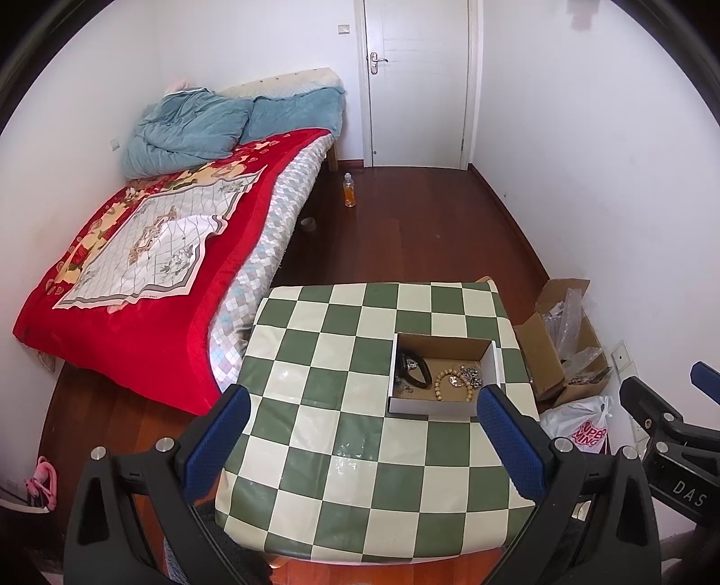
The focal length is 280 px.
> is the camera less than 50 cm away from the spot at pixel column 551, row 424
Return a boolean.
false
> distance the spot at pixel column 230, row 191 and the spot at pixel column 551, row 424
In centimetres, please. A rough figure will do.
141
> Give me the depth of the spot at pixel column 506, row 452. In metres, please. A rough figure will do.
0.08
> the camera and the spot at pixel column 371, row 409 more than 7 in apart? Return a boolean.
true
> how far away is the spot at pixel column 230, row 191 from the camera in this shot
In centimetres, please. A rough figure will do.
92
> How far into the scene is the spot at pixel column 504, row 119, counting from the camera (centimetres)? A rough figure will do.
131
